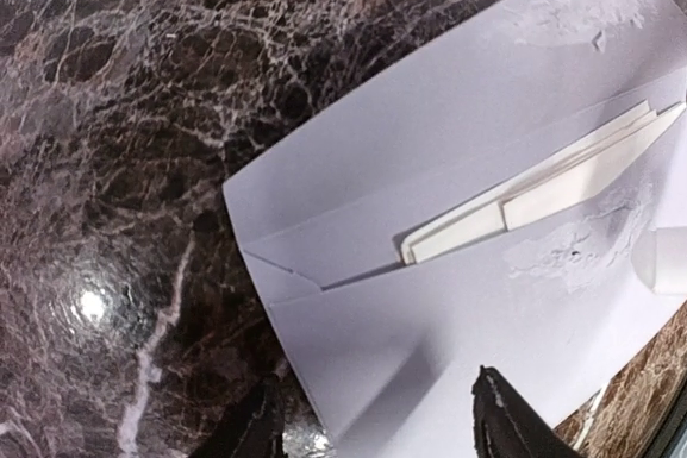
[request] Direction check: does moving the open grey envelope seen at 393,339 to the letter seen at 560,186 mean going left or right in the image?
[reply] right
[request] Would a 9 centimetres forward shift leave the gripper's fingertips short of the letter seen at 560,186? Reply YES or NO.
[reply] NO
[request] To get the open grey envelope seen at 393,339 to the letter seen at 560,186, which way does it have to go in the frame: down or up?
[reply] up
